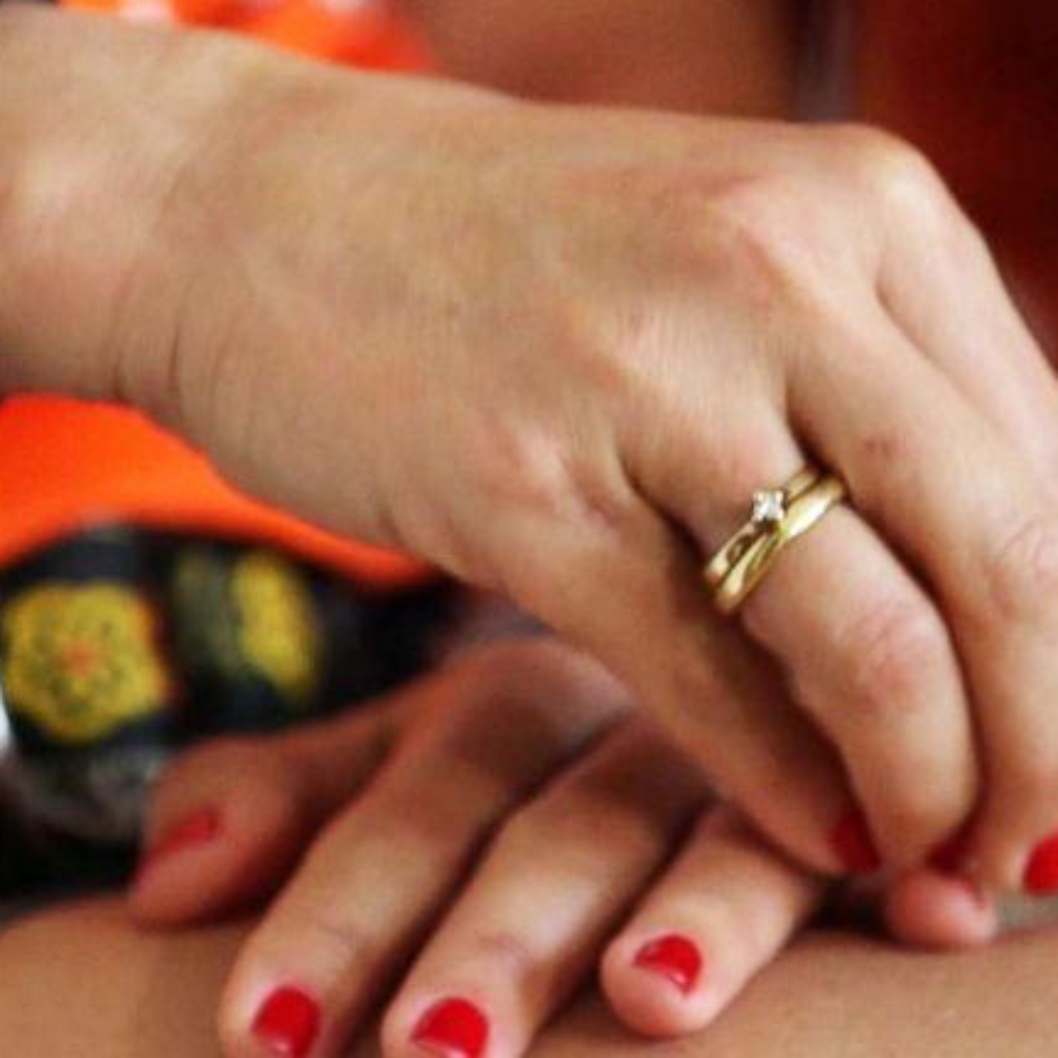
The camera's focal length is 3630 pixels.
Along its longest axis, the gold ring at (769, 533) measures 1.8 centimetres.
